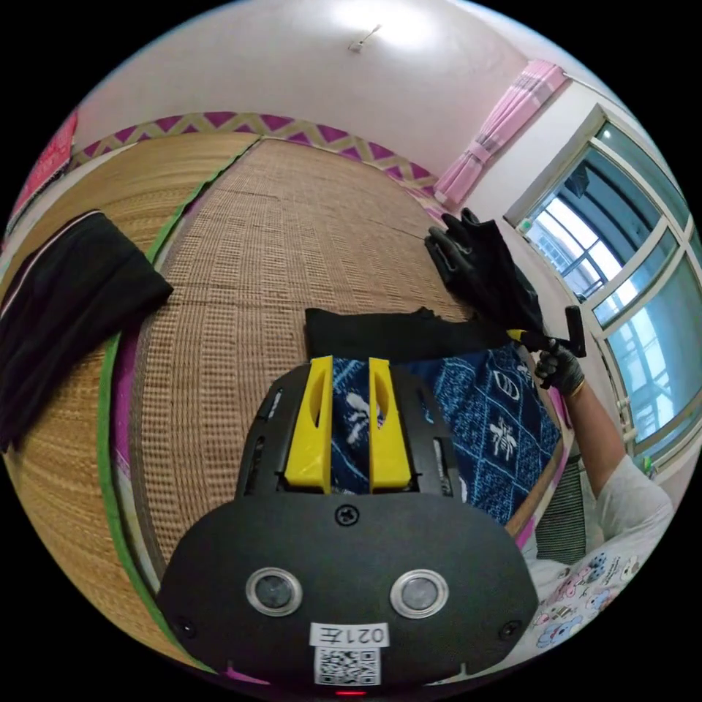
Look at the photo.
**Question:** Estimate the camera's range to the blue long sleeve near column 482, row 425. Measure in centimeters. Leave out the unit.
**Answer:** 24.8

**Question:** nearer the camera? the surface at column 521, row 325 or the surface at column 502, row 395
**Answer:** surface at column 502, row 395

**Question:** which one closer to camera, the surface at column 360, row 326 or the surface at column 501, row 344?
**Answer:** surface at column 360, row 326

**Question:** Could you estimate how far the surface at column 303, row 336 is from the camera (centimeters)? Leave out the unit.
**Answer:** 22.4

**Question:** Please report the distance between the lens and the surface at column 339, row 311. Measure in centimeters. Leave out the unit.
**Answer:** 26.4

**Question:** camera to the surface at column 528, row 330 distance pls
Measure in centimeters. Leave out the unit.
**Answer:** 43.2

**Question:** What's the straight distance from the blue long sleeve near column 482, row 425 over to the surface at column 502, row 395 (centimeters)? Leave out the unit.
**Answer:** 9.4

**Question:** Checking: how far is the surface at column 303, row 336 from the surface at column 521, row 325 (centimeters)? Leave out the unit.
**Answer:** 54.9

